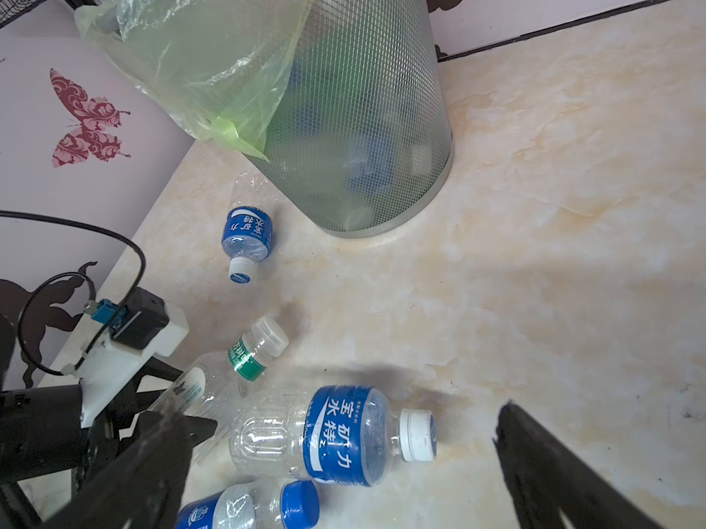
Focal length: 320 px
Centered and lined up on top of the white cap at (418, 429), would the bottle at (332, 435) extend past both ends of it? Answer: yes
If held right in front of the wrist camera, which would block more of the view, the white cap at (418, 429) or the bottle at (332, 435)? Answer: the bottle
